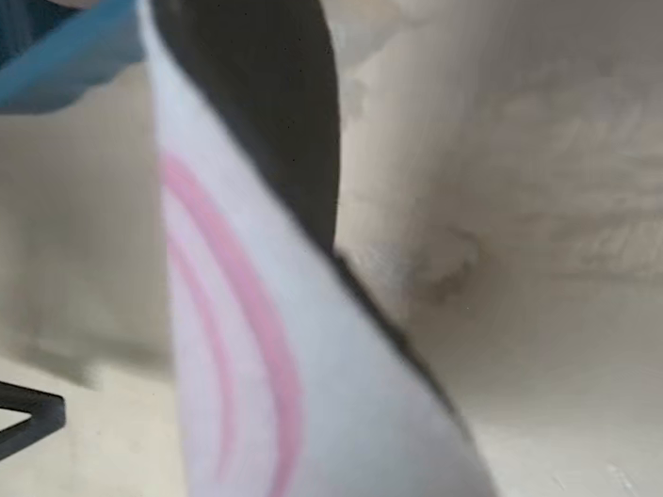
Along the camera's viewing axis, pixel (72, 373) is 309 mm out.
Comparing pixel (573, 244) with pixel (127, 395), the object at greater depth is pixel (127, 395).
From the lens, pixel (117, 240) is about 288 mm away.
